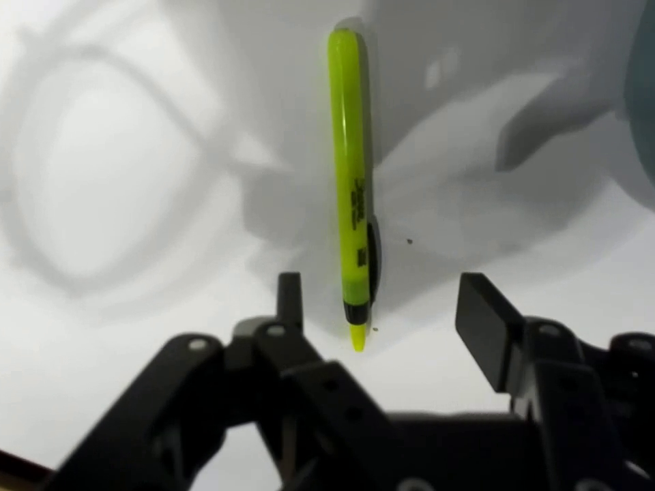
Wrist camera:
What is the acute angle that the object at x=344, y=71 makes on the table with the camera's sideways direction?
86°

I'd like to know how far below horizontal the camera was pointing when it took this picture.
57°

